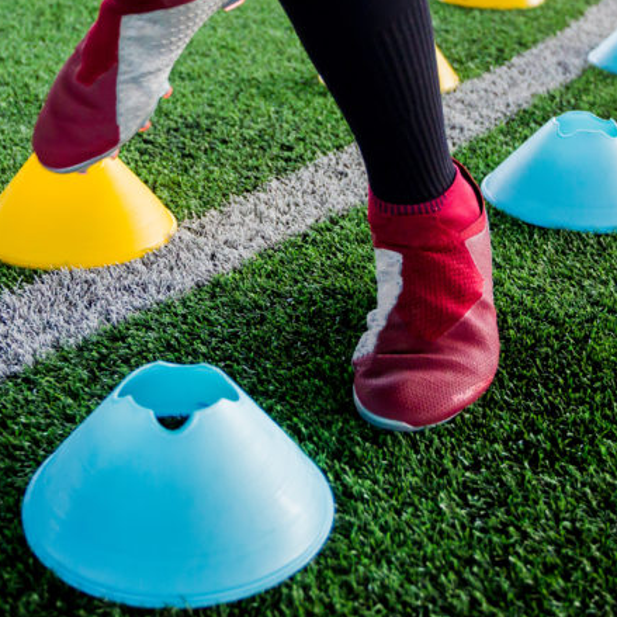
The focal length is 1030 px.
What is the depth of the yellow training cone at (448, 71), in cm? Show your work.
Edges: (438, 46), (444, 94)
True size: about 11.7 cm
Size in pixels = sqrt((444 - 438)^2 + (94 - 46)^2) = 48 px
Depth = focal length * true size / size in pixels = 1030 * 11.7 / 48 = 251.1 cm
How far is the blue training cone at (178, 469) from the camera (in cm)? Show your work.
Edges: (69, 585), (254, 401)
True size: about 26.1 cm
Size in pixels = sqrt((254 - 69)^2 + (585 - 401)^2) = 261 px
Depth = focal length * true size / size in pixels = 1030 * 26.1 / 261 = 103.0 cm
